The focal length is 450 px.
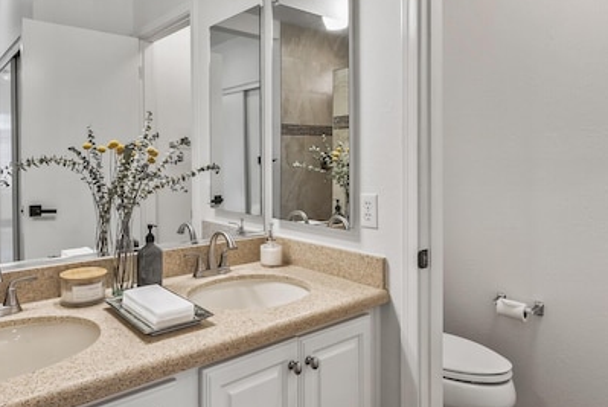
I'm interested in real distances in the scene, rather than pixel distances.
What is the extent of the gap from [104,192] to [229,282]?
0.53 metres

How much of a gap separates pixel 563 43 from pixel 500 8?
1.14 feet

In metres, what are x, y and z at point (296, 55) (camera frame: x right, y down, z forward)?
(-0.03, -0.59, 1.75)

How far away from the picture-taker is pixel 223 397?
43.7 inches

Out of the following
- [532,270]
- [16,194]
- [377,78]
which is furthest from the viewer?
[532,270]

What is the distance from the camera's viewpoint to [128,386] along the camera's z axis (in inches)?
35.7

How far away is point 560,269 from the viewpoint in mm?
2107

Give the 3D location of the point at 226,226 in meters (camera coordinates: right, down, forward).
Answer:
(-0.33, 0.09, 1.84)

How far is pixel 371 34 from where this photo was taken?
1.50 metres

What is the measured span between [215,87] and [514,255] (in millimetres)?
1566

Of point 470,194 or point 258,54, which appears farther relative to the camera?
point 470,194

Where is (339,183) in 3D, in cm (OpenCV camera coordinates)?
(12, -8, 165)

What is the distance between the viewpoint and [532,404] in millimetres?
2248

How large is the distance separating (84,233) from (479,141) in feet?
6.06

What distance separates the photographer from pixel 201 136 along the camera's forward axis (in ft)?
5.68

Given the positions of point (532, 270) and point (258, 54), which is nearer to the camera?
point (258, 54)

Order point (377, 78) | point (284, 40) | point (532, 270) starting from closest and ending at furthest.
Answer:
point (377, 78)
point (284, 40)
point (532, 270)

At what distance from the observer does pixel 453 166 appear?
7.90ft

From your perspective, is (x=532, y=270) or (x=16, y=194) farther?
(x=532, y=270)

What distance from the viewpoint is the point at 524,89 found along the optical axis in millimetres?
2124

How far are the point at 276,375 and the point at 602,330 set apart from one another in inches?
58.8

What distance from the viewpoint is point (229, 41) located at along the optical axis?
177 cm

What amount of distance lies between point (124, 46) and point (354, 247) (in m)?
1.08
